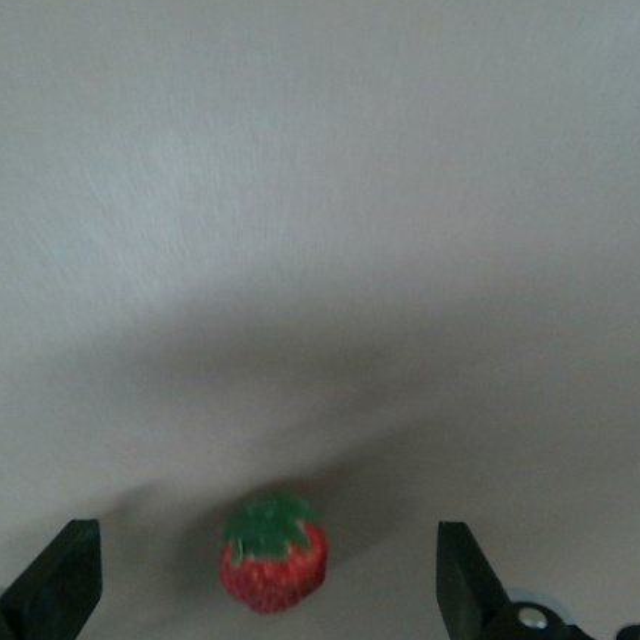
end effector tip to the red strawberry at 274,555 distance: 0.6 centimetres
